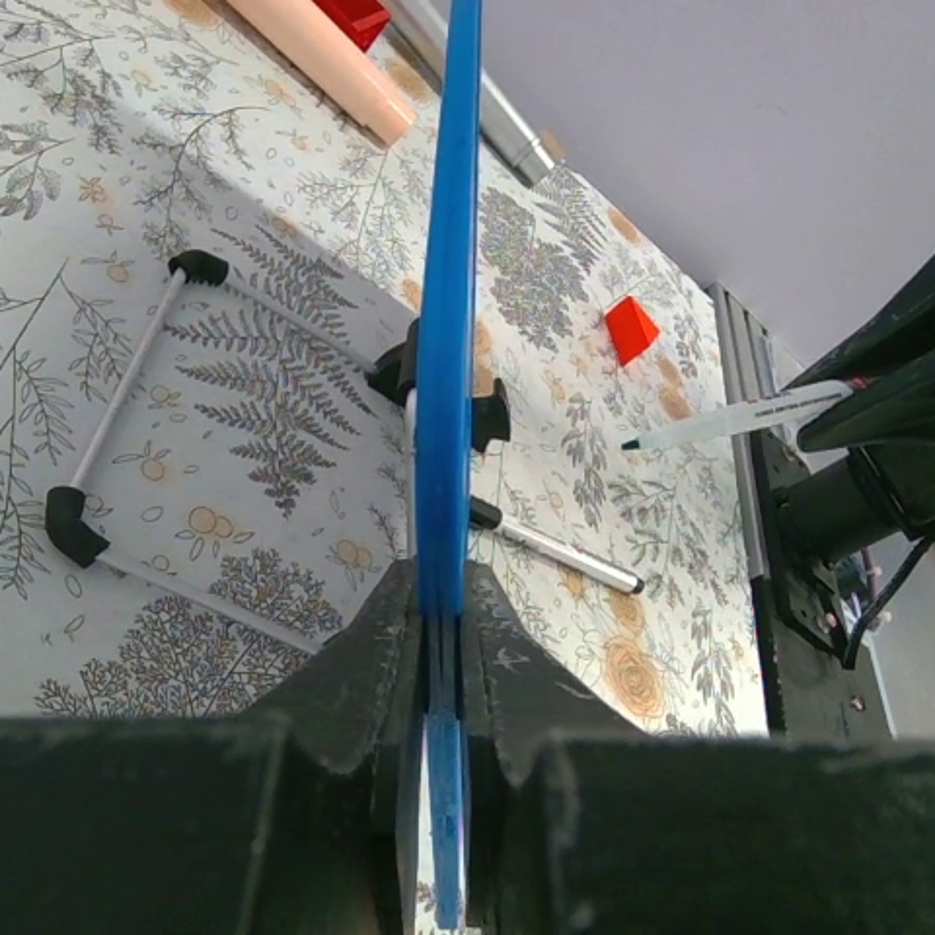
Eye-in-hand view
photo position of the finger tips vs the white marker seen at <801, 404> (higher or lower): Lower
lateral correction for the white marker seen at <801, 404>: Right 11.7 centimeters
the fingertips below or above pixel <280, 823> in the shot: Above
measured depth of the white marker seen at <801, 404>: 27.6 centimeters
